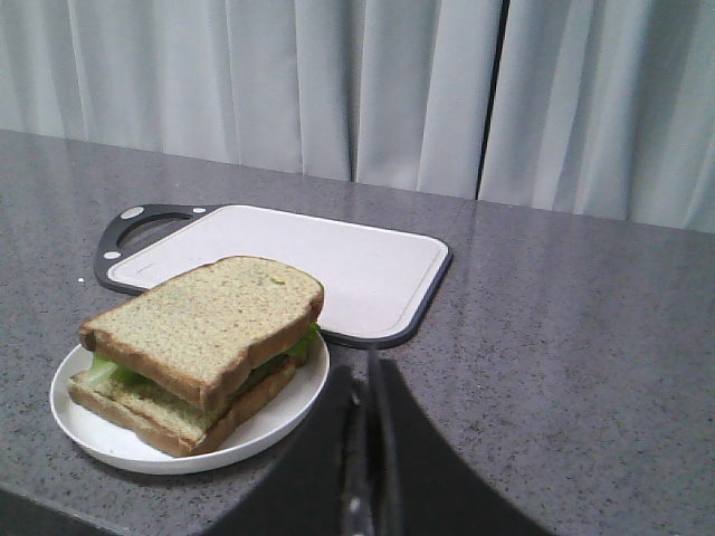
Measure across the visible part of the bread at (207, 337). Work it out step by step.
True span ≈ 13.7 cm
Edges: (139, 372), (319, 282)
Span in the image = √((319 − 139)² + (372 − 282)²) = 201 px
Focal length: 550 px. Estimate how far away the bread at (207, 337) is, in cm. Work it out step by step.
Distance = focal length × true span / span in the image = 550 × 13.7 / 201 = 37.5 cm
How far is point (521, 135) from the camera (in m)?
0.76
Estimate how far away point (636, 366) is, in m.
0.44
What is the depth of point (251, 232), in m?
0.64
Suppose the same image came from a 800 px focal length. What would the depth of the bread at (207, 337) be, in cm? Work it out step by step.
Distance = focal length × true span / span in the image = 800 × 13.7 / 201 = 54.5 cm
